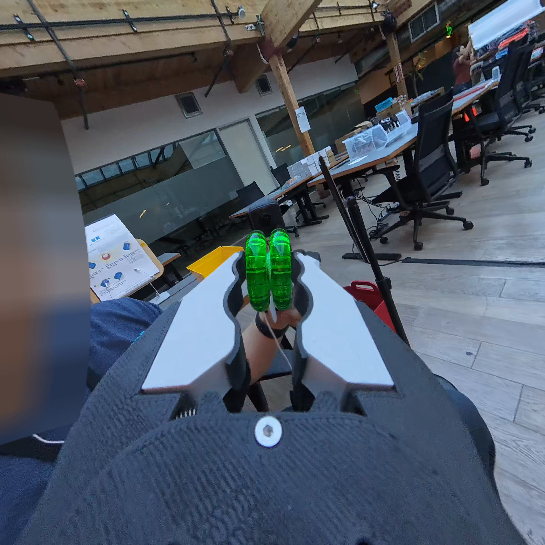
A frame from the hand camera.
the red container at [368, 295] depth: 4 feet.
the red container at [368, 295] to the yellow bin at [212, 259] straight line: 3 feet.
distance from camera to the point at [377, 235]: 8 feet.
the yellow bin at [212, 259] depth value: 4 feet.
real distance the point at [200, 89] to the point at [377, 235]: 16 feet.
